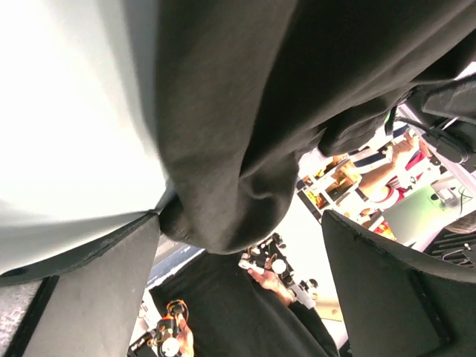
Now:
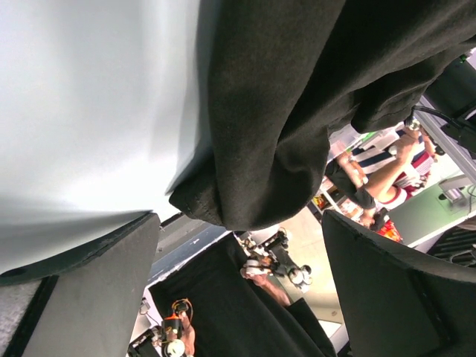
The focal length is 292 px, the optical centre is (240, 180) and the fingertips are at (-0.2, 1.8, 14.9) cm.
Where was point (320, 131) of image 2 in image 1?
[286, 157]
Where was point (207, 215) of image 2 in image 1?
[187, 238]
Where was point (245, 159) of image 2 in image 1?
[205, 200]
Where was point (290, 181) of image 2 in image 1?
[259, 206]
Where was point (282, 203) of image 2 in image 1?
[254, 226]
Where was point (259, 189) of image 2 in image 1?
[228, 218]
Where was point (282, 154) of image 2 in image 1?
[246, 186]
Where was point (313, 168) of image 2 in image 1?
[280, 193]
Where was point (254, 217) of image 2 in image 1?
[228, 241]
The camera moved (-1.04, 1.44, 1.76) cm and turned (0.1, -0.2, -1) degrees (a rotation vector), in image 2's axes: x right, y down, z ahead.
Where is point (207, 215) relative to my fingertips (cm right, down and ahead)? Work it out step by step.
Same point in image 1: (187, 238)
Lens distortion: small
Without the rotation = (187, 238) rotated by (-0.1, 0.2, 1) degrees = (187, 238)
Shift in y = 238 - 215 = 23 px
Pixels from centre = 238 - 180 = 58 px
Depth = (focal length * move down - pixels from centre * move ahead) / shift = (292 * 1.44 - 58 * 1.76) / 23 = (420.48 - 102.08) / 23 = 318.4 / 23 = 13.8 cm
Right of the camera = (x - centre x) * depth / focal length = (207 - 240) * 13.8 / 292 = -1.6 cm
Down from the camera = (y - centre y) * depth / focal length = (215 - 180) * 13.8 / 292 = 1.7 cm
From the fingertips = (right, down, depth) - fingertips = (-1.6, 1.7, 13.8) - (-0.2, 1.8, 14.9) = (-1.4, -0.1, -1.1) cm
Between the fingers? yes
